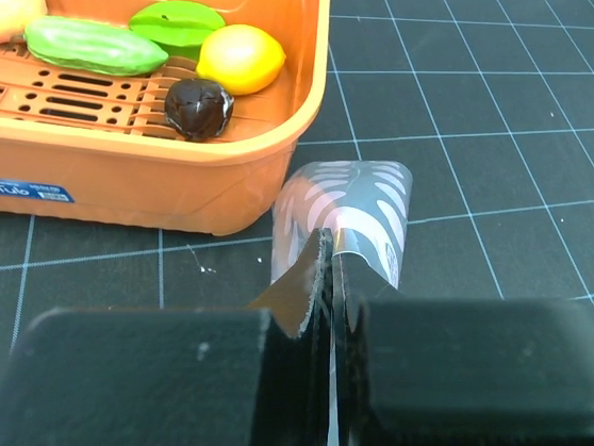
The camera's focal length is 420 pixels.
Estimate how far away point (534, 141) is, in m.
0.544
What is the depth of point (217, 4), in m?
0.445
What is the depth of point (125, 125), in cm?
40.2
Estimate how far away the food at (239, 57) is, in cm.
40.4
